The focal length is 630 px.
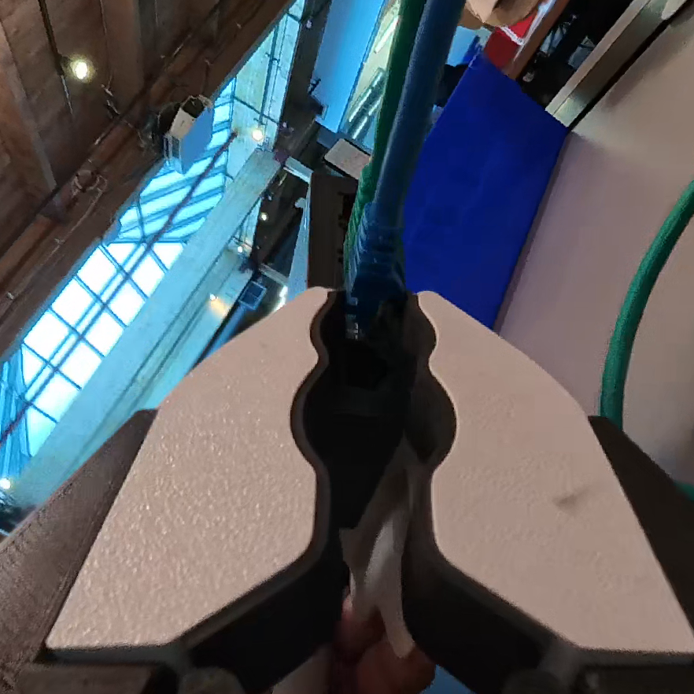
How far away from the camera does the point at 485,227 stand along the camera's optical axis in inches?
17.89

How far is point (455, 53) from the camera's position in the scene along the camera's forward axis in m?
4.58

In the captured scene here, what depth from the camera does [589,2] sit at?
177.9 cm

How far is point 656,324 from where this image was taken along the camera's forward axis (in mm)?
218

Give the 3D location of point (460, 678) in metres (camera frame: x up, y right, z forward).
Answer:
(-0.040, 0.014, 0.075)

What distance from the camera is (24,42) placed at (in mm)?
4368

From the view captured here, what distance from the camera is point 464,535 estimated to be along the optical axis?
0.246 ft

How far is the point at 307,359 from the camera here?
0.11 metres

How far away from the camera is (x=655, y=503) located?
78mm

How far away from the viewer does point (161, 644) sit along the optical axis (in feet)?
0.21
